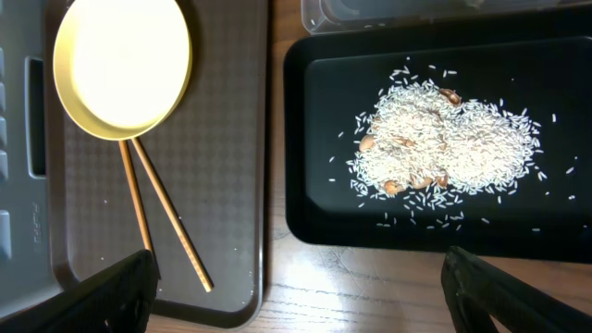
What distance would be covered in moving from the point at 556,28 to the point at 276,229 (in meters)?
0.30

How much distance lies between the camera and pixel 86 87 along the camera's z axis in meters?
0.37

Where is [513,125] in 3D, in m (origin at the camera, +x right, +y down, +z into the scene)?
(0.191, -0.034, 0.258)

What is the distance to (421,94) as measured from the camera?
275mm

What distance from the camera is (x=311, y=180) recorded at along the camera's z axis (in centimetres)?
30.9

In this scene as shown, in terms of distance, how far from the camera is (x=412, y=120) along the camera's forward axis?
278 mm

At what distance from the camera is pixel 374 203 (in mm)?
294

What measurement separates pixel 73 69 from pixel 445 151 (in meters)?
0.43

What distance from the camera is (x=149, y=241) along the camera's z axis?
36.5 cm

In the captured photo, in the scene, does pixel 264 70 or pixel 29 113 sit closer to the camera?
pixel 264 70

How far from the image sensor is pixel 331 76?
0.975 feet

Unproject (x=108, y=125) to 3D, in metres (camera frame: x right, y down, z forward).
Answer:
(-0.227, -0.049, 0.366)

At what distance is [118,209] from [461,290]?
15.59 inches

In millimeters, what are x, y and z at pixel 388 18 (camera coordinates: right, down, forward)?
(89, -135, 276)

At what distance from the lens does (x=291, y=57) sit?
277mm

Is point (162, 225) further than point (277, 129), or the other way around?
point (162, 225)

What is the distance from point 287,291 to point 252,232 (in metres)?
0.07

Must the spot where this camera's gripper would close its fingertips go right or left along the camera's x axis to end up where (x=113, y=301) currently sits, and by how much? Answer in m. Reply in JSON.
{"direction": "left", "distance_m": 0.048}

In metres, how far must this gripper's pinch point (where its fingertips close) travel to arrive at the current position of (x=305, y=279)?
0.24

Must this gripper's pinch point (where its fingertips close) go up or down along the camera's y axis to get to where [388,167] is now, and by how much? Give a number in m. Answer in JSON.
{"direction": "up", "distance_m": 0.032}

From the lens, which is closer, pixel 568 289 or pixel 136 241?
pixel 568 289

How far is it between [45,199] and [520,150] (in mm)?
537

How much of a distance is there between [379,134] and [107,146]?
1.073 ft

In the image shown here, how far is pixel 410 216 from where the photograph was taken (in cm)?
28.6

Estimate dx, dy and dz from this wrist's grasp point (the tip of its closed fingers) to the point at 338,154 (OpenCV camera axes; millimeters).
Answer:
(45, -46, 205)
